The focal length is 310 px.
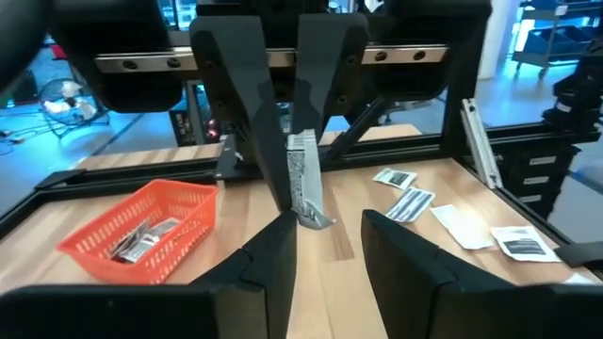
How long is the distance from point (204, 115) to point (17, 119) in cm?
339.3

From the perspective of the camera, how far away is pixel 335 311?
11.99 inches

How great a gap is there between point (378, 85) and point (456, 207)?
1.101ft

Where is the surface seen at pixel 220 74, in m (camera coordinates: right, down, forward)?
(-0.037, -0.044, 0.136)

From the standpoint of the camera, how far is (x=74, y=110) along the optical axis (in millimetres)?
3504

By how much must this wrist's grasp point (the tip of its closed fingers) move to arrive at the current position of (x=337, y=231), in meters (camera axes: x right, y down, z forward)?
(0.036, 0.060, 0.303)

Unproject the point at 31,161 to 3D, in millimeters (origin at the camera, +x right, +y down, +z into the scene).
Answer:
(-2640, -106, 2929)

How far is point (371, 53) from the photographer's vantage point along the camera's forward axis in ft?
0.485

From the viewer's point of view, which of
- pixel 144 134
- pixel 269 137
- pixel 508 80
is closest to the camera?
pixel 269 137

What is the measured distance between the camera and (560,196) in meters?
0.617

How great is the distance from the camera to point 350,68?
5.35 inches

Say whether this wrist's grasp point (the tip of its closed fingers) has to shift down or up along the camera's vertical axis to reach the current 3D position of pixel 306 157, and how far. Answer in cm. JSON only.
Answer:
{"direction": "up", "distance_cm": 2.4}

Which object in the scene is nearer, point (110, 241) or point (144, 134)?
point (110, 241)

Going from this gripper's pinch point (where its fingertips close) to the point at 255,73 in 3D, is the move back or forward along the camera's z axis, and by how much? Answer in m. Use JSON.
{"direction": "forward", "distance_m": 0.019}

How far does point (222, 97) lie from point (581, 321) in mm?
142

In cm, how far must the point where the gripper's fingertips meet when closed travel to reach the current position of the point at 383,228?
2.5

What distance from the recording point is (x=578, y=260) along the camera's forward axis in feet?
1.070

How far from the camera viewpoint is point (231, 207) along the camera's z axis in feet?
1.578

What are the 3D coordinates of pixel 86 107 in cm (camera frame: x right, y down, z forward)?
(-254.1, -75.5, 353.1)

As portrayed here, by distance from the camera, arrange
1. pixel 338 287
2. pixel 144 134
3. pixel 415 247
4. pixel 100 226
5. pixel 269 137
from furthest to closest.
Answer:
pixel 144 134
pixel 100 226
pixel 338 287
pixel 269 137
pixel 415 247

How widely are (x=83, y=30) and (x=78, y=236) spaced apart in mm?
310

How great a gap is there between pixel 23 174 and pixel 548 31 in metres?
5.776

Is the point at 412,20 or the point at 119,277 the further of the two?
the point at 119,277

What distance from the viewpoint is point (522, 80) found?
12.458ft

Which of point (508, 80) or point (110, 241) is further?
point (508, 80)

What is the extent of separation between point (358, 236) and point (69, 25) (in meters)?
0.353

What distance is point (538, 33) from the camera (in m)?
3.698
